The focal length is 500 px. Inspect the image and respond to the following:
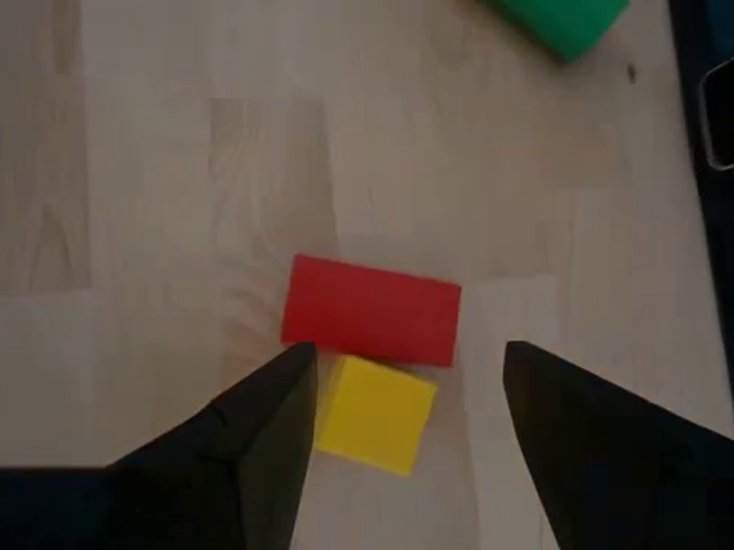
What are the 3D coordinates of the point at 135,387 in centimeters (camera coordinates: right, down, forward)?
(-8.0, 3.9, 16.9)

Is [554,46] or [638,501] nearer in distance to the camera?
[638,501]

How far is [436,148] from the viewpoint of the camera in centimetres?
20.0

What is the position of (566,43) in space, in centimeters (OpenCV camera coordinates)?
(8.0, -9.3, 19.8)

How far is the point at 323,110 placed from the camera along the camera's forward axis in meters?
0.194

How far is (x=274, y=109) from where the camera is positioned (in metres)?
0.191

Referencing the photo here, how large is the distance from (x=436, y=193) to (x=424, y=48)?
62 mm

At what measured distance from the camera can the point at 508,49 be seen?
212mm

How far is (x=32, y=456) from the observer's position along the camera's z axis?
160mm

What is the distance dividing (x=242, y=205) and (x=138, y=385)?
0.240 ft

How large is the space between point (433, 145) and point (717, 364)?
154mm

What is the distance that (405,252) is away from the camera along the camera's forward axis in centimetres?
19.2

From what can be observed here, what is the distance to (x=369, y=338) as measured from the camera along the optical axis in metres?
0.171

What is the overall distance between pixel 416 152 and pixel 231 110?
73 mm

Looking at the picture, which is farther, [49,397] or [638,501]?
[49,397]

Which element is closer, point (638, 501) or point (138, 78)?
point (638, 501)

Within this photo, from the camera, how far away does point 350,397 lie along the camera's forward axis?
0.151m
